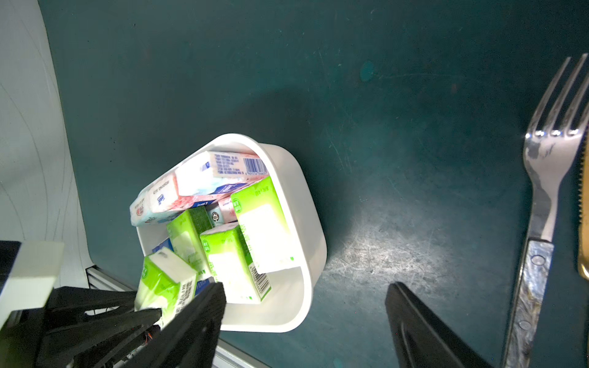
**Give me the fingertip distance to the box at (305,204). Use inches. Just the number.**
4.0

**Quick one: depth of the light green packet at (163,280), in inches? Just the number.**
8.2

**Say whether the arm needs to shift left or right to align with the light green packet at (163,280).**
left

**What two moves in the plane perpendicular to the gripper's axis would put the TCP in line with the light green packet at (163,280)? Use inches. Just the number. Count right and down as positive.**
[-5.5, 3.5]

